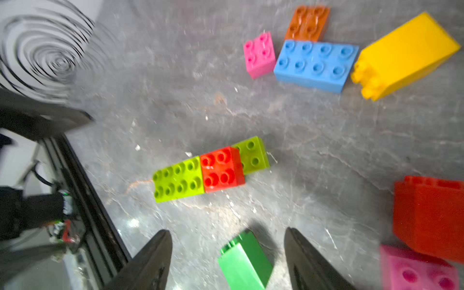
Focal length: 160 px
> With the gripper at the image centre, which of its sides is more likely to bump the orange brick at column 308, row 23, left or right?
Right
> Using pixel coordinates with the origin at the top-left corner, does the yellow brick at column 406, row 54 have a smaller x value than the orange brick at column 308, row 23?
No
> A shout from the camera bounces off each object. Which of the yellow brick at column 406, row 54 or the pink brick at column 258, row 48 sends its echo back slower?
The pink brick
> A point further along the ray from the pink brick at column 258, row 48 past the yellow brick at column 406, row 54 lies on which side of the yellow brick at column 406, row 54, left or right?
Right
> Which half of the picture (right or left) would you mask so that the blue brick at column 313, row 64 stays visible?
Left
> Suppose a leash fixed at the camera lets a toy go as far as the pink brick at column 258, row 48 at most. Could the toy get to the yellow brick at column 406, row 54?
Yes
